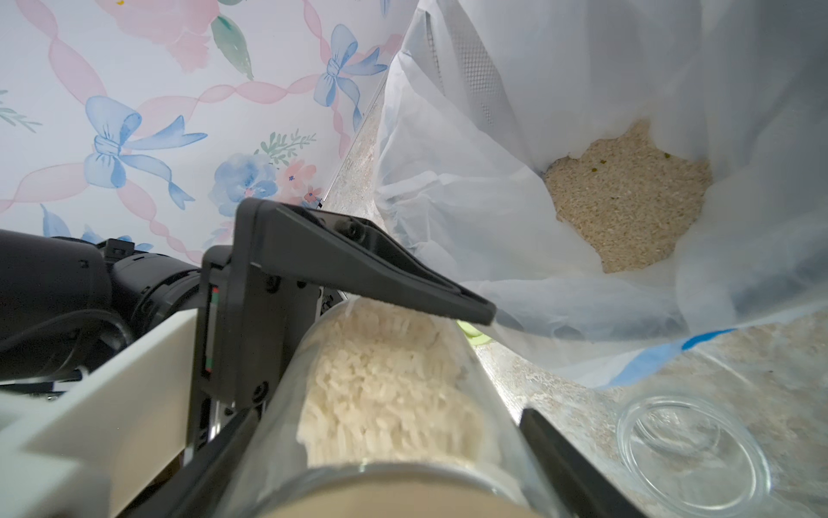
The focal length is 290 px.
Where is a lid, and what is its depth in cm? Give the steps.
Location: (688, 448)
Edges: (652, 493), (733, 416)
Size in pixels = √((733 - 652)² + (493 - 416)²) = 112 px
Physical size ≈ 10.4 cm
Depth = focal length × physical size / size in pixels = 290 × 10.4 / 112 = 26.9 cm
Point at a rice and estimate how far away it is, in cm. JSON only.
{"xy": [628, 193], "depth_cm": 32.0}
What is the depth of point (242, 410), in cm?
9.1
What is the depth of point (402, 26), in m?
0.64
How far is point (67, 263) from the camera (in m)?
0.12
